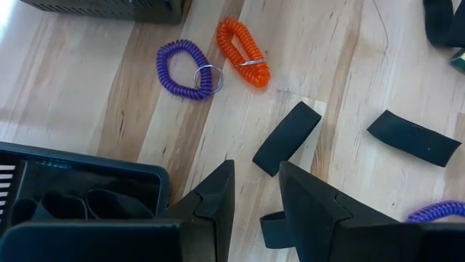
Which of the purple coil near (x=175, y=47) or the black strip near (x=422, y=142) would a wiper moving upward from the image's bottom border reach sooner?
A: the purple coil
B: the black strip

B

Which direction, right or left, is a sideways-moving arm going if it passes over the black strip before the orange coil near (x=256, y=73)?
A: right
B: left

B

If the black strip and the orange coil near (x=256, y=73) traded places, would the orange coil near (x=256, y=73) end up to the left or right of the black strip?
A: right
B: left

A

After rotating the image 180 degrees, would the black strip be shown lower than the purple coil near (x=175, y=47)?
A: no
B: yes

A

